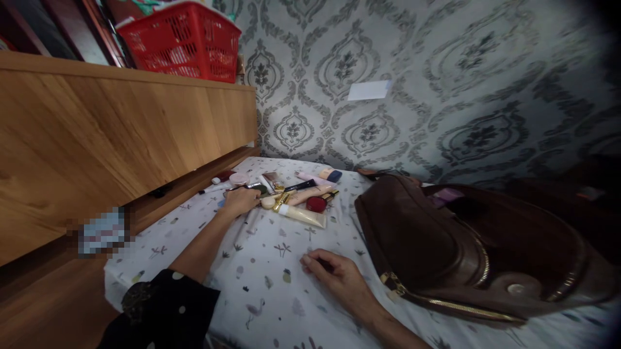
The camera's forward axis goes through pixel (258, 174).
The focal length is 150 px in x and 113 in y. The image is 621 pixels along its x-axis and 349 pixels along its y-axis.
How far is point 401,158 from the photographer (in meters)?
0.74

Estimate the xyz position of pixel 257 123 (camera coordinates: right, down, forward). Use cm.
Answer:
(-0.5, -37.9, 86.4)

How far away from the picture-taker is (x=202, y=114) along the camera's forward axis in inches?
19.44

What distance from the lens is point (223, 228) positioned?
31.3 centimetres

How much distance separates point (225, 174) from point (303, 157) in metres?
0.49

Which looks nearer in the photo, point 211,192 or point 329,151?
point 211,192

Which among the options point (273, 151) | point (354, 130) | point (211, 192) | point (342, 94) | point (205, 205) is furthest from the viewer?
point (273, 151)

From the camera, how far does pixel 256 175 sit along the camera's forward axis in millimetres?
633

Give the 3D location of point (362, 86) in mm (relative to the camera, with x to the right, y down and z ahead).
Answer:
(414, -468, 614)

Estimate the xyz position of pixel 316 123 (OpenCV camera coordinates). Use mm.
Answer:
(286, -333, 760)

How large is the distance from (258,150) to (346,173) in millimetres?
516

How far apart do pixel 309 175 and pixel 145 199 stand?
55.2cm

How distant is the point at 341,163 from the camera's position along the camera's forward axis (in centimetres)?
85.2

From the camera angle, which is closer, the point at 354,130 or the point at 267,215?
the point at 267,215

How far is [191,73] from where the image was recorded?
51.1 cm

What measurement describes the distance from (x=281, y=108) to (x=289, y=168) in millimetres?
414

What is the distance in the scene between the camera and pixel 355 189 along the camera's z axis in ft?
1.73

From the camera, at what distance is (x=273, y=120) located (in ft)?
2.69

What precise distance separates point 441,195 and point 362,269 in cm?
28.7

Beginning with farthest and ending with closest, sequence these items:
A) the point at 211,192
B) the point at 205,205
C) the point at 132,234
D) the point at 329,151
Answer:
the point at 329,151 > the point at 211,192 > the point at 205,205 > the point at 132,234

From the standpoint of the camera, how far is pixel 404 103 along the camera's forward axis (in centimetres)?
60.6

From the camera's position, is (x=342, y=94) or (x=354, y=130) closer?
(x=342, y=94)

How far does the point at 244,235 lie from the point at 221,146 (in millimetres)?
444
